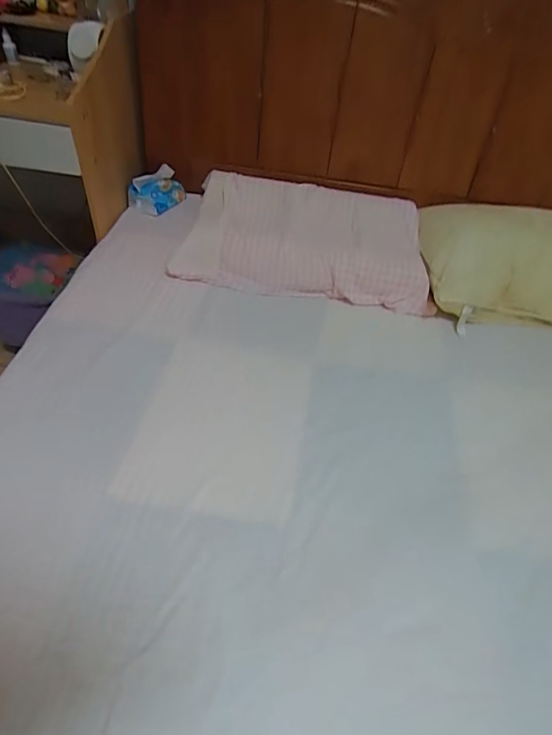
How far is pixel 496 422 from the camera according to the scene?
80.7 cm

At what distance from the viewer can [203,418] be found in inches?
29.97

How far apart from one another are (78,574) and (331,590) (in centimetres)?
34.8

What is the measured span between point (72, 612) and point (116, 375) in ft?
1.378

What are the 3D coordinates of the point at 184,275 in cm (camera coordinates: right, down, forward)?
(-21.1, -21.3, 99.4)

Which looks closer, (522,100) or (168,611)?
(168,611)

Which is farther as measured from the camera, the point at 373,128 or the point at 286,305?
the point at 373,128

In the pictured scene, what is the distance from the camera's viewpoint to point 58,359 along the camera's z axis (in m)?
0.855

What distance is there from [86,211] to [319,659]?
116.4 centimetres

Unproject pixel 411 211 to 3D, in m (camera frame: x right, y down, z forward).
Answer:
(0.331, -0.382, 1.049)

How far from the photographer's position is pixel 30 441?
2.322 ft

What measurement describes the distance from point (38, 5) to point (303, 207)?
854 mm

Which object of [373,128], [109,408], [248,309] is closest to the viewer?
[109,408]

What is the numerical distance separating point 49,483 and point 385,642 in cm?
54.1

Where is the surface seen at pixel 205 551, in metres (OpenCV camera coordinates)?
(-0.101, 0.264, 0.617)

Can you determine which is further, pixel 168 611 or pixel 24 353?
pixel 24 353

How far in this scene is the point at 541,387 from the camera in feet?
2.746

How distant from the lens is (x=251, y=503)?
0.671 meters

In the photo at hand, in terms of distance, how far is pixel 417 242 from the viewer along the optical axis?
1.021 m

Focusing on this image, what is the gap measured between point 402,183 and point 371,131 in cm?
15.4

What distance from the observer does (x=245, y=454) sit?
71.6 cm

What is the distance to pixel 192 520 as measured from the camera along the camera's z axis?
0.648 metres

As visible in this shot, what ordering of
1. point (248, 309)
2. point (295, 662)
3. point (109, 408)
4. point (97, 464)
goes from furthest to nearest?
1. point (248, 309)
2. point (109, 408)
3. point (97, 464)
4. point (295, 662)
